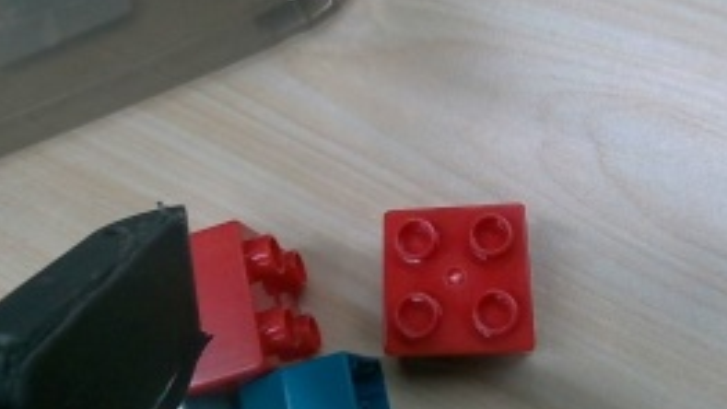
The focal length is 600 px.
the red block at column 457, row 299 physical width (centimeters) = 3.1
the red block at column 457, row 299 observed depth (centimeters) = 12.8
